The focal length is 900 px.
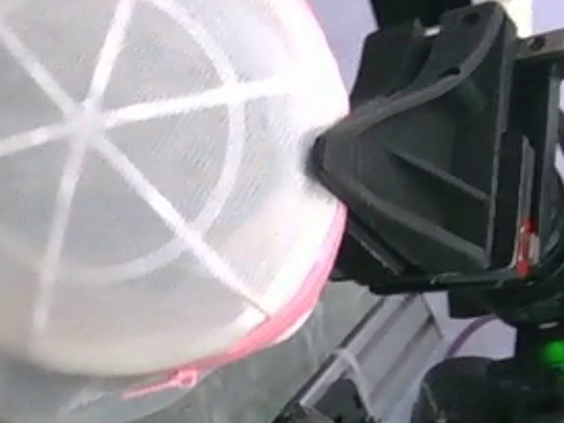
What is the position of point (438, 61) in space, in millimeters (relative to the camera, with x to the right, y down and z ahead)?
(52, -51, 334)

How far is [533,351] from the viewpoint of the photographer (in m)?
0.422

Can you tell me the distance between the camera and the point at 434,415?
47.7 centimetres

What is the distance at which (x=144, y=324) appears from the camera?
26.2 cm

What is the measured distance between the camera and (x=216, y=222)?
0.262m

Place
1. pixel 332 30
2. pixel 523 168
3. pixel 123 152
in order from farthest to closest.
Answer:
1. pixel 332 30
2. pixel 523 168
3. pixel 123 152

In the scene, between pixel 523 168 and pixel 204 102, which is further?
pixel 523 168

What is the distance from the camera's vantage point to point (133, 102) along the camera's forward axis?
0.859ft

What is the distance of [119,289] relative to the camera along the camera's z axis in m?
0.261

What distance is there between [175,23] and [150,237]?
6.2 centimetres

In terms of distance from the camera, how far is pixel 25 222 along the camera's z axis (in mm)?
263

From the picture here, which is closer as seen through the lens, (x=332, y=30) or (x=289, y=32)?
(x=289, y=32)

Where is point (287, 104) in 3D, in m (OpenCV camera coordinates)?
(0.000, -0.030, 0.270)

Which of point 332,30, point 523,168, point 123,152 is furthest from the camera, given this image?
point 332,30

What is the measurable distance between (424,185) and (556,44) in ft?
0.264

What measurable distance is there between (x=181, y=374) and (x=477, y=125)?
13.3 cm

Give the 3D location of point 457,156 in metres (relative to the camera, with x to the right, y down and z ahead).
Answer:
(0.056, -0.017, 0.322)

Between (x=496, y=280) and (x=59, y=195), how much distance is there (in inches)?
5.98

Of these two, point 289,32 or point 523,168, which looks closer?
point 289,32

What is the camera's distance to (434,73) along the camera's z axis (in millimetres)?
330

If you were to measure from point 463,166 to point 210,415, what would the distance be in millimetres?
240

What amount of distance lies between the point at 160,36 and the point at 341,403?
0.403 metres

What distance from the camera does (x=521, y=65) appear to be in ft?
1.160
